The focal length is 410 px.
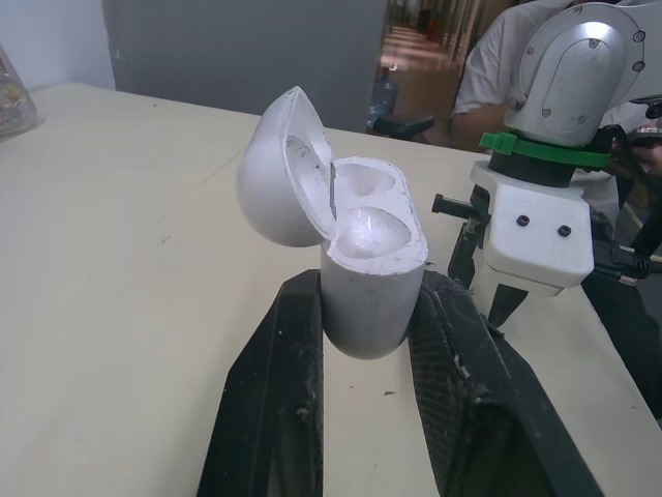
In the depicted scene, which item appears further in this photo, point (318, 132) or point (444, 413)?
point (318, 132)

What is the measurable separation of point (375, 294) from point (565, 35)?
208 millimetres

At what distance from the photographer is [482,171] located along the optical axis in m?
0.247

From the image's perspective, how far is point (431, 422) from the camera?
71mm

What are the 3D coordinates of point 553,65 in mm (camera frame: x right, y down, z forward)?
(117, -93, 209)

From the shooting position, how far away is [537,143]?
0.751 ft

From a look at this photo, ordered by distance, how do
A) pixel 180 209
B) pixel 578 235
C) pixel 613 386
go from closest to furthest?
pixel 578 235
pixel 613 386
pixel 180 209

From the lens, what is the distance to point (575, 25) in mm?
203

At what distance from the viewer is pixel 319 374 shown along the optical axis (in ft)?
0.208

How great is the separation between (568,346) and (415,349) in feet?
0.895

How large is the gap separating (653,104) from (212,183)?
0.374 m

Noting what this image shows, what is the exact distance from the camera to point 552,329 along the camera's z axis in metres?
0.309

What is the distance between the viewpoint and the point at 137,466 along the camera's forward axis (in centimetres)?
19.0

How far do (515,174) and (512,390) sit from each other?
20.6cm

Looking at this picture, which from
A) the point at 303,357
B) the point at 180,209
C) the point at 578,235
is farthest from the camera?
the point at 180,209

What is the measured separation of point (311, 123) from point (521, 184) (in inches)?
6.78

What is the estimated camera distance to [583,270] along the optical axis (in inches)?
7.20

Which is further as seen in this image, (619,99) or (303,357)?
(619,99)

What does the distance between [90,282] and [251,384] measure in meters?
0.275

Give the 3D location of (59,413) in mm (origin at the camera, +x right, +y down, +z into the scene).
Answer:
(-137, 86, 207)

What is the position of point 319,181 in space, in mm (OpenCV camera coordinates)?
(-2, -13, 83)

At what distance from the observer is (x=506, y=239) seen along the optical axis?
19.5 centimetres
